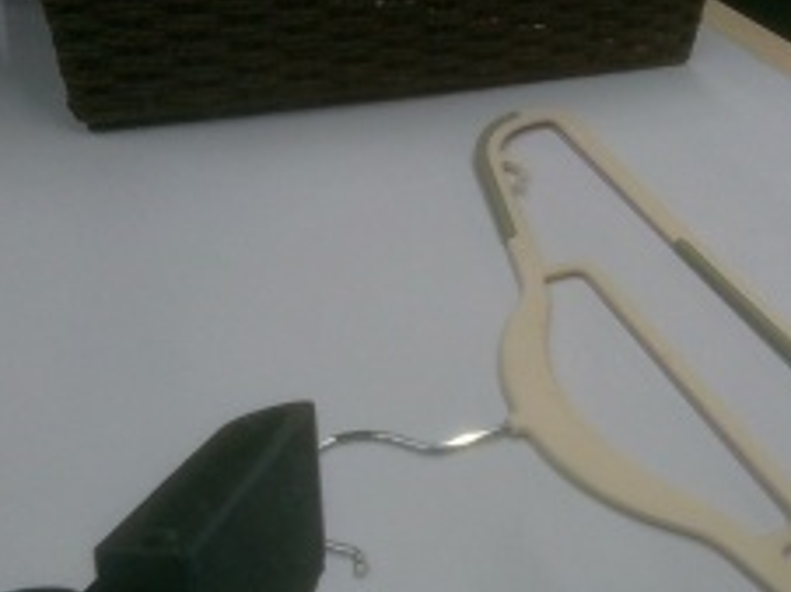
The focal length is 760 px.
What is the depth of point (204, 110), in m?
0.391
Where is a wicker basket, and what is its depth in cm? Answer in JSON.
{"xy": [183, 47], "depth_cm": 36.9}
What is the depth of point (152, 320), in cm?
28.6
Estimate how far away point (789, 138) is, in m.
0.446
